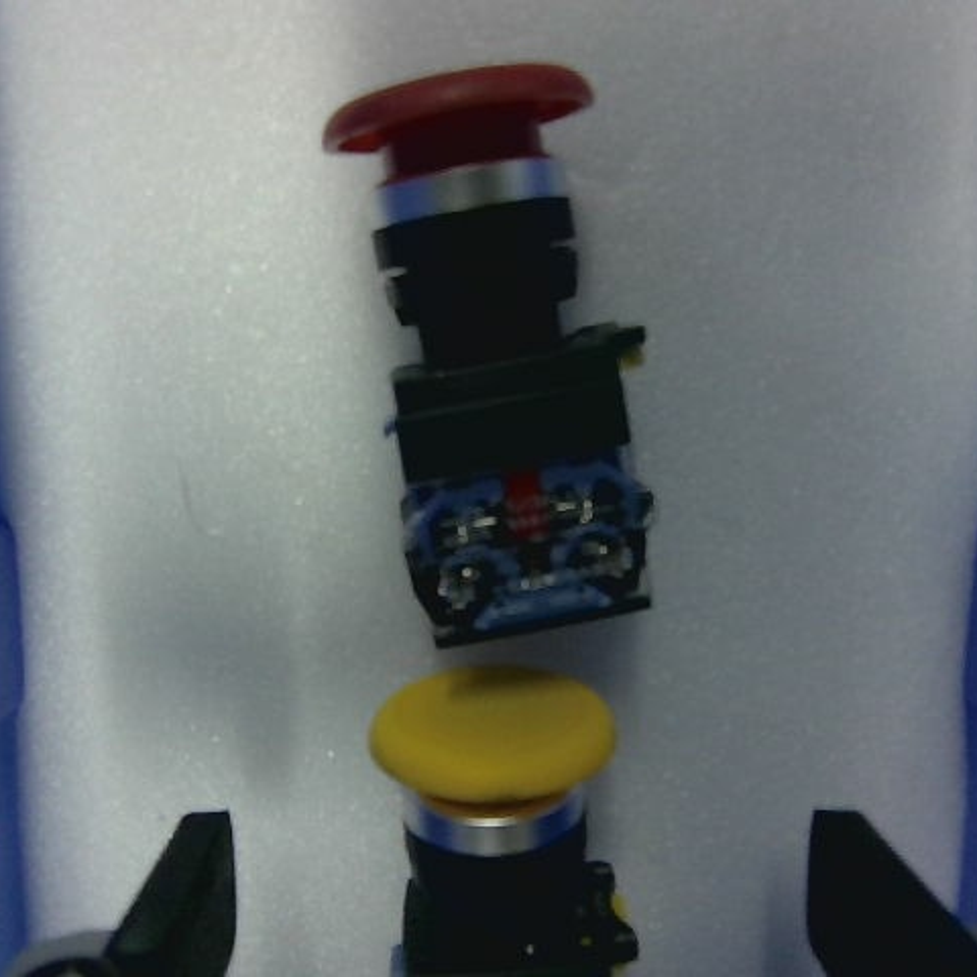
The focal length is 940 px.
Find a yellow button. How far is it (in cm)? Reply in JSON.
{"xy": [499, 733], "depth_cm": 14.5}
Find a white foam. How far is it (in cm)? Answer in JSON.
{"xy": [798, 178], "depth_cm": 15.7}
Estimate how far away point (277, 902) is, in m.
0.176
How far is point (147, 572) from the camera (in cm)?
16.6
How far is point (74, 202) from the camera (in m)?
0.155
